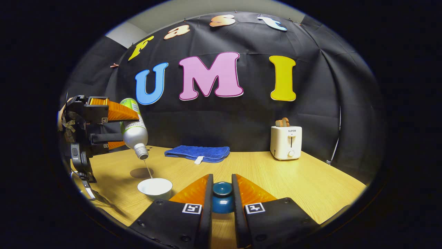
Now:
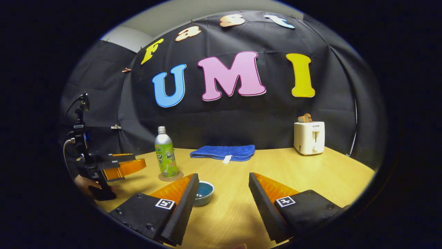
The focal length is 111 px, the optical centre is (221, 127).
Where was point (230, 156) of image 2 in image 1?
[202, 157]
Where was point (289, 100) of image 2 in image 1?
[267, 103]
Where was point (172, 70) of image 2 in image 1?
[154, 68]
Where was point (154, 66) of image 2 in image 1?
[139, 63]
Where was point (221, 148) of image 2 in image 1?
[195, 149]
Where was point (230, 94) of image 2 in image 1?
[206, 94]
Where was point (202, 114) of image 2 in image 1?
[178, 114]
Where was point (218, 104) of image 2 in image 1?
[195, 104]
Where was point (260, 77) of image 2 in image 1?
[238, 79]
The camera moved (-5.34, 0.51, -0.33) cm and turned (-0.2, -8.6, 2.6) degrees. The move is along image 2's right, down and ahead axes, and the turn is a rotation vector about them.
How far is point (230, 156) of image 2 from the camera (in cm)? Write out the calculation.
Same point in image 1: (202, 157)
Lens distortion: too large to triangulate
Estimated depth ≈ 57.0 cm
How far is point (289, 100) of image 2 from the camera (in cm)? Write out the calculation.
Same point in image 1: (267, 103)
Lens distortion: too large to triangulate
Estimated depth ≈ 53.5 cm
